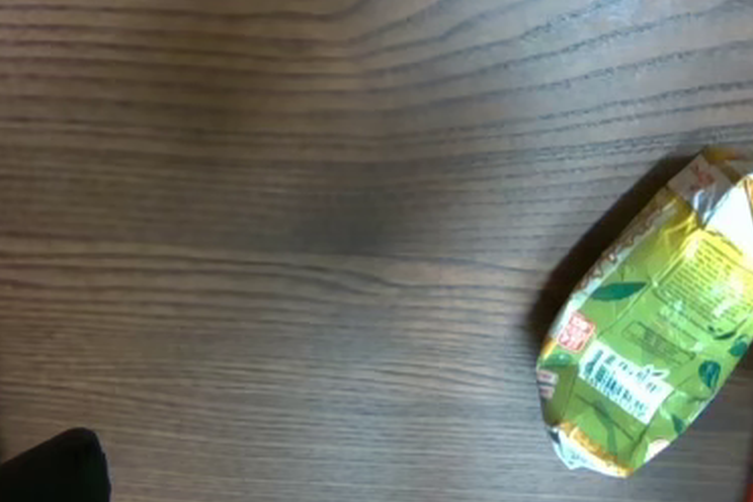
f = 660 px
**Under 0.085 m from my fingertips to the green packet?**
no

